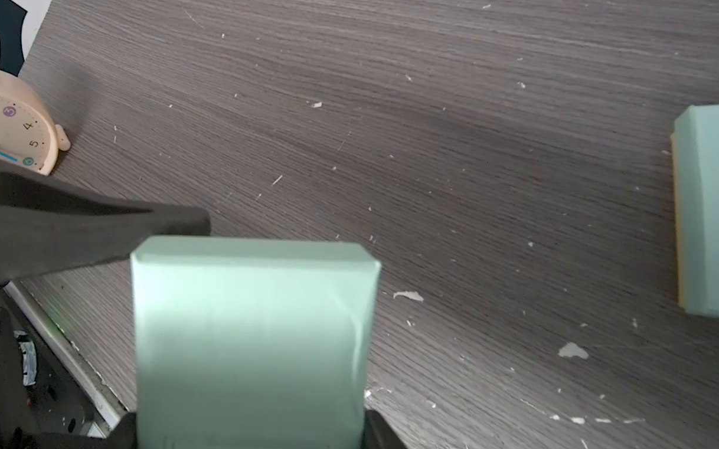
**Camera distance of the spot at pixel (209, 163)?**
approx. 0.304 m

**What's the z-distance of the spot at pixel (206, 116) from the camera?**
approx. 0.313 m

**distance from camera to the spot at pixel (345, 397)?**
approx. 0.083 m

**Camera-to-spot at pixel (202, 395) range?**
approx. 0.077 m

